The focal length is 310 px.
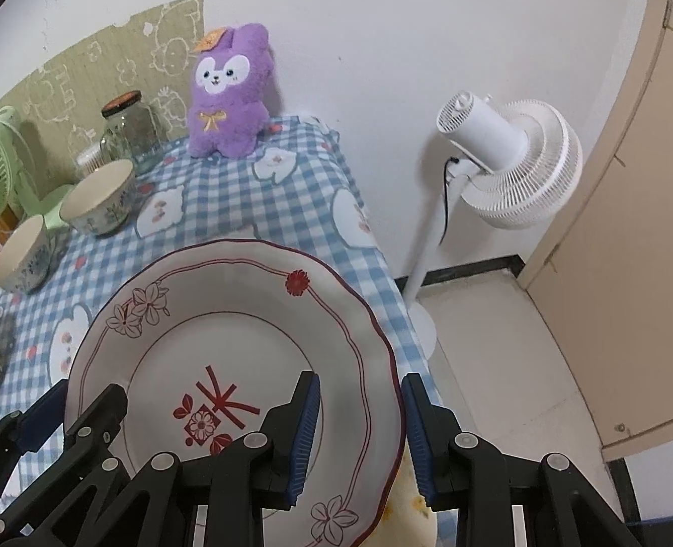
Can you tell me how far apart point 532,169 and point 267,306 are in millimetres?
512

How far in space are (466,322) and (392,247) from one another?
442 mm

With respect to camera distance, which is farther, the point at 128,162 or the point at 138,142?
the point at 138,142

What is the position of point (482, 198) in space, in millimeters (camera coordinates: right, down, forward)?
(276, -150, 536)

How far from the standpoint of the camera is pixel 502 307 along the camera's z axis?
1.132 meters

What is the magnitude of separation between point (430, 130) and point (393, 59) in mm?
203

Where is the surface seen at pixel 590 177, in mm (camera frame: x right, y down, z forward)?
(809, -341, 721)

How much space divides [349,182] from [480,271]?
846 millimetres

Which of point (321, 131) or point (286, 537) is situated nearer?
point (286, 537)

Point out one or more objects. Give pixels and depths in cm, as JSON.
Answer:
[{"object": "white floor fan", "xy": [502, 154], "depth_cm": 47.0}]

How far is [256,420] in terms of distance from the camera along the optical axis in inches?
5.24

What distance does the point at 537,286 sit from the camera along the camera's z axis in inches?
42.90

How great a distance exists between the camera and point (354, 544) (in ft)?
0.269

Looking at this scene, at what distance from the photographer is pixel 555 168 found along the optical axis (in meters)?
0.399

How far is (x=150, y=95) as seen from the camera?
0.412 m

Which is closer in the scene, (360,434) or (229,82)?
(360,434)

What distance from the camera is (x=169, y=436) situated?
0.422 ft

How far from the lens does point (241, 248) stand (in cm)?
15.9
